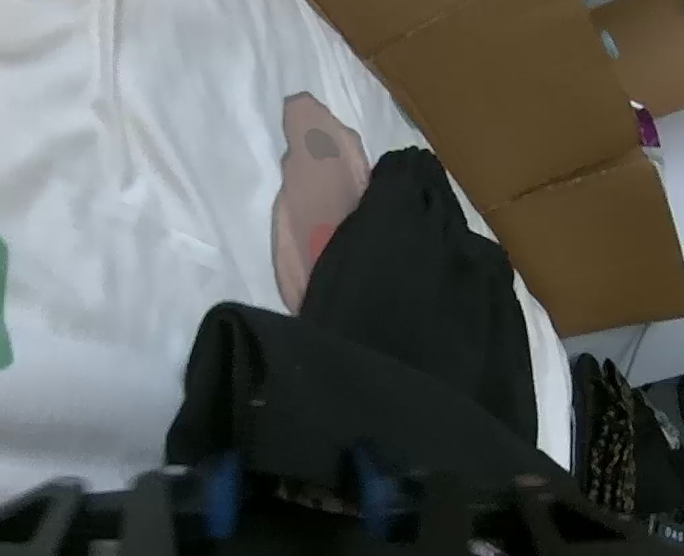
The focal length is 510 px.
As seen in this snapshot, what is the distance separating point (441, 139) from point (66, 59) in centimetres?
38.9

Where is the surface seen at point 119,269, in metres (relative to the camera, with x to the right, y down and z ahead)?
(-0.073, -0.004, 0.151)

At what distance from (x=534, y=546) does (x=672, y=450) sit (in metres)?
0.88

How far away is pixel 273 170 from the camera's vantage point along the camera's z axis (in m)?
0.23

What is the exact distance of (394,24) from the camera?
1.358 ft

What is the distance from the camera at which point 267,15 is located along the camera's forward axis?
27.5cm

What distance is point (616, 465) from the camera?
47.7 centimetres

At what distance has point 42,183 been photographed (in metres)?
0.14

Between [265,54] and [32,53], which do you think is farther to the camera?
[265,54]

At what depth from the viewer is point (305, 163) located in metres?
0.26

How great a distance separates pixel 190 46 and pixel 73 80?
72 millimetres

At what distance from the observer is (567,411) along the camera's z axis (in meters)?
0.52

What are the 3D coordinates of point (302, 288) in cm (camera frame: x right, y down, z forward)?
(-1.8, 0.5, 22.5)

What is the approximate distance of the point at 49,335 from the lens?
12.5 centimetres

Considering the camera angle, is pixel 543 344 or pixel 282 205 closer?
pixel 282 205

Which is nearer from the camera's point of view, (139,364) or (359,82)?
(139,364)

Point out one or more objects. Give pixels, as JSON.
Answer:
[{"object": "black garment", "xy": [408, 287]}]

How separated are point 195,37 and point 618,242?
459 mm
